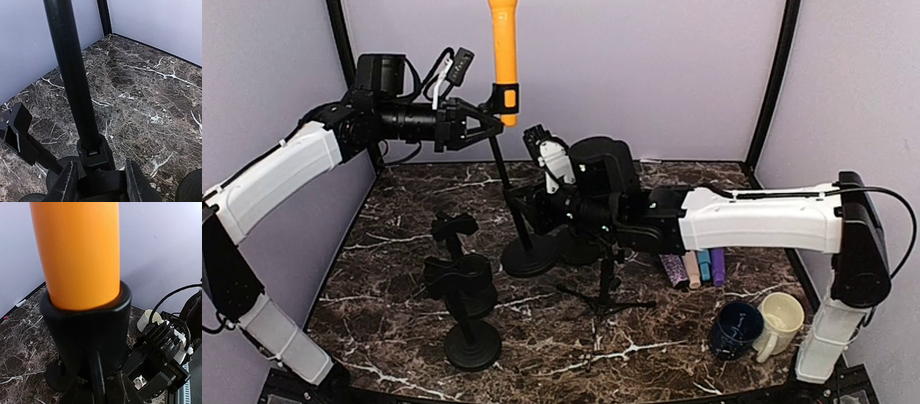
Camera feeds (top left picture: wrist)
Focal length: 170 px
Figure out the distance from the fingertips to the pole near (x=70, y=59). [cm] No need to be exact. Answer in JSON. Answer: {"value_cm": 6}
